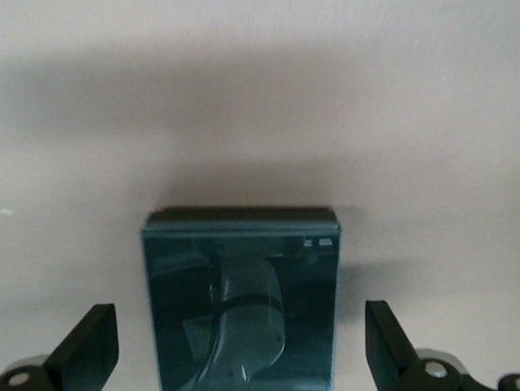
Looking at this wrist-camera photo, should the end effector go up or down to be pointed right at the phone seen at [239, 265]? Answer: Up.
